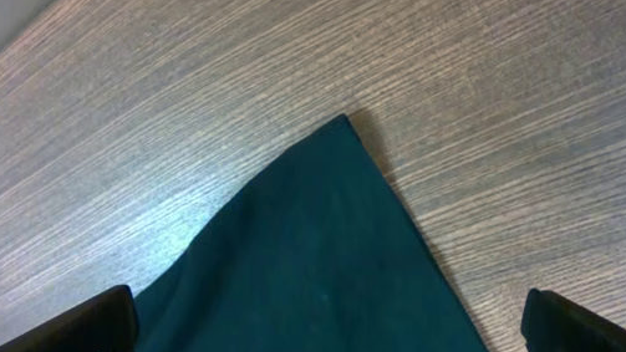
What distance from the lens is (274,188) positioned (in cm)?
23.0

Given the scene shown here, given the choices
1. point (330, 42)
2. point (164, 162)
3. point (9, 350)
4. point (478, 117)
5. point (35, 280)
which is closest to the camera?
point (9, 350)

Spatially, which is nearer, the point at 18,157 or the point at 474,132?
the point at 474,132

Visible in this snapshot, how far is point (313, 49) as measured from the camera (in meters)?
0.218

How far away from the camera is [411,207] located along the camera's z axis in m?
0.202

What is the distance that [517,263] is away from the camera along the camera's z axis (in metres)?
0.185

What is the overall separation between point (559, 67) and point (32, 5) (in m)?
0.328

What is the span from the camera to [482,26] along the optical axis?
0.184 metres

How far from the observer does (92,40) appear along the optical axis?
0.277 metres

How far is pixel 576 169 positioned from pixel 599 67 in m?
0.046

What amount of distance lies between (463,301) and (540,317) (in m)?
0.114

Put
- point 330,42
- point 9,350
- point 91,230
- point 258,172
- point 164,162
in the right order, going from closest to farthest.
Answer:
point 9,350 → point 330,42 → point 258,172 → point 164,162 → point 91,230

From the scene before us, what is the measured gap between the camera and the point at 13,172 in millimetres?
314

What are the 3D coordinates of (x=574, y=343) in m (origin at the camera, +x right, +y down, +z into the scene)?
(0.050, 0.032, 0.075)

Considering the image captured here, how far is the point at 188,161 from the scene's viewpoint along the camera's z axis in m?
0.253

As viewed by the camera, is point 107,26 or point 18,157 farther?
point 18,157

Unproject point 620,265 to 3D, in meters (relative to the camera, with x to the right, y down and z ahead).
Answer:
(0.135, 0.039, 0.169)

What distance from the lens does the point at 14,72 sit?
0.308 m

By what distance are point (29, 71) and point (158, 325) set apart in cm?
20.6

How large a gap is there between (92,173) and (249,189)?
4.85 inches

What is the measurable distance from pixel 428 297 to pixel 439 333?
0.061ft

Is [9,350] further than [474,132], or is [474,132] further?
[474,132]

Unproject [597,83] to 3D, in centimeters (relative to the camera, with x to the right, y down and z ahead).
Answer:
(12.6, -4.1, 16.7)
